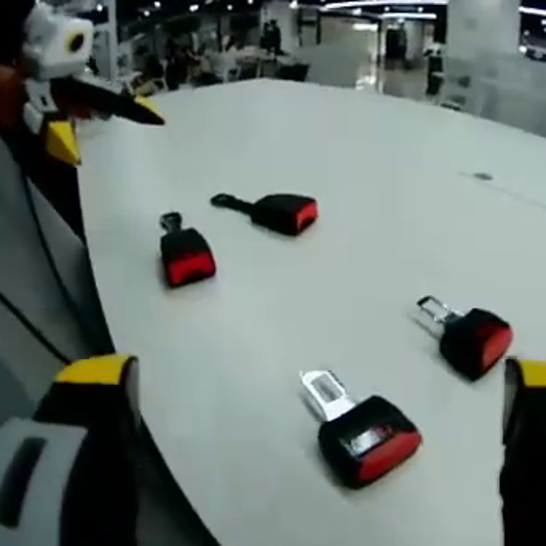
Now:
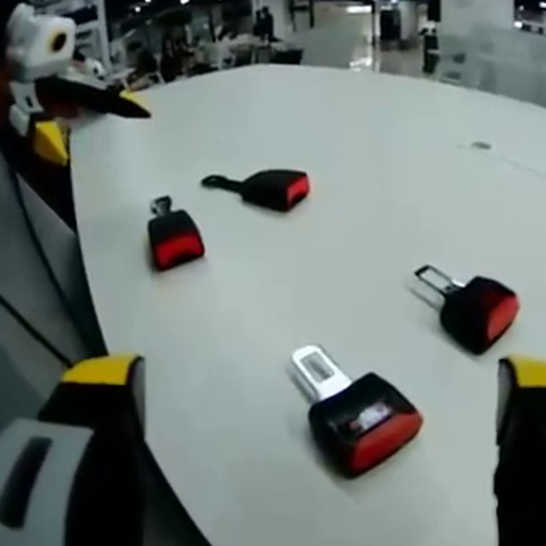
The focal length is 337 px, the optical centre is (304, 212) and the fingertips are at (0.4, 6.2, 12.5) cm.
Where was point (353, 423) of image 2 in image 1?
[359, 440]
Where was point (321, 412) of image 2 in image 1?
[330, 431]
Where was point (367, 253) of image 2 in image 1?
[372, 280]
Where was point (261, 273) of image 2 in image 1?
[270, 296]
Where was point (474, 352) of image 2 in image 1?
[471, 378]
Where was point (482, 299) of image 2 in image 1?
[479, 330]
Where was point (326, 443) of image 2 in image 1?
[334, 458]
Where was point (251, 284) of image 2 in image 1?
[261, 307]
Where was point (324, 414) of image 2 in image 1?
[333, 432]
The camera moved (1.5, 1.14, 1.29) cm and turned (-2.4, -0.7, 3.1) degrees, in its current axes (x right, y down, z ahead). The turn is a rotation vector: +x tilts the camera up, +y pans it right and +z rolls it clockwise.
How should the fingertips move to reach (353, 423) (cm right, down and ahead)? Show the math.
In image 1: (359, 440)
Lens distortion: too large to triangulate
Depth by eye ≈ 14.5 cm
Right of the camera ≈ 2.5 cm
Down from the camera ≈ 10.7 cm
Offset = (right, down, depth) − fingertips = (2.5, 10.7, 14.5) − (0.4, 6.2, 12.5) = (2.1, 4.5, 2.0) cm
Between the fingers? no
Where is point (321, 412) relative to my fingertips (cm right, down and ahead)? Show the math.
In image 1: (330, 431)
Lens distortion: too large to triangulate
Depth by eye ≈ 15.4 cm
Right of the camera ≈ 0.9 cm
Down from the camera ≈ 10.5 cm
Offset = (right, down, depth) − fingertips = (0.9, 10.5, 15.4) − (0.4, 6.2, 12.5) = (0.5, 4.3, 2.9) cm
Between the fingers? no
